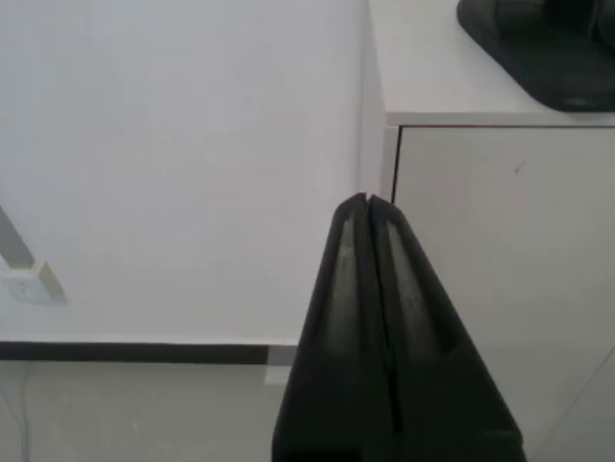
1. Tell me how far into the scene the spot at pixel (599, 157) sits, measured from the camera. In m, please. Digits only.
0.259
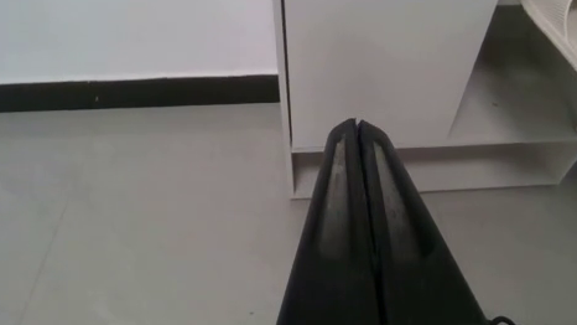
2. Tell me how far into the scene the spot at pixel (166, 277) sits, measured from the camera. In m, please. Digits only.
0.567
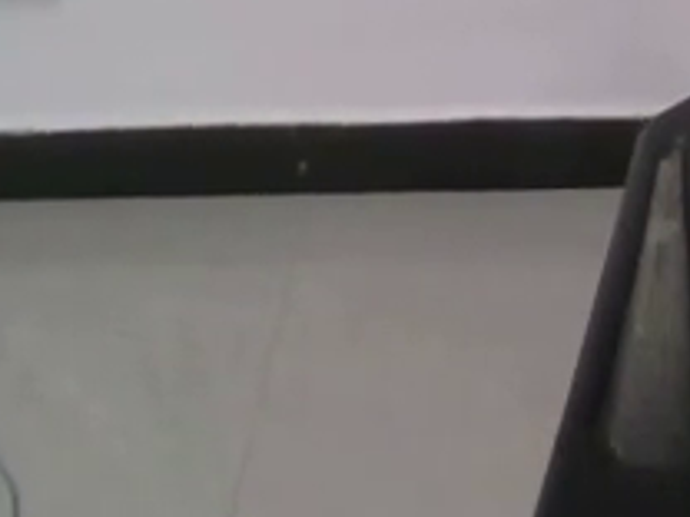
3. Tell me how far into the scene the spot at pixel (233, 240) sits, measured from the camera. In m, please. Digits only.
0.775
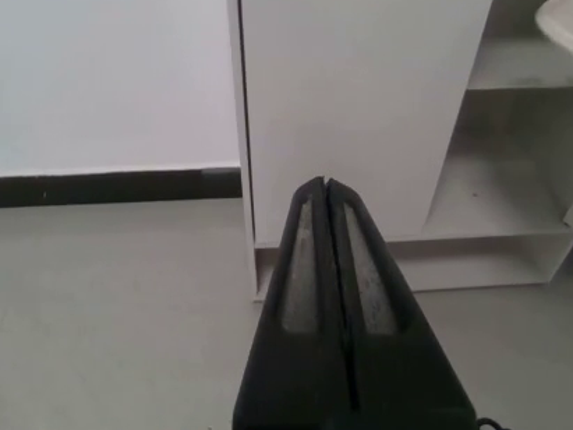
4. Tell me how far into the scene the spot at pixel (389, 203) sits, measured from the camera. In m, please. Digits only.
0.521
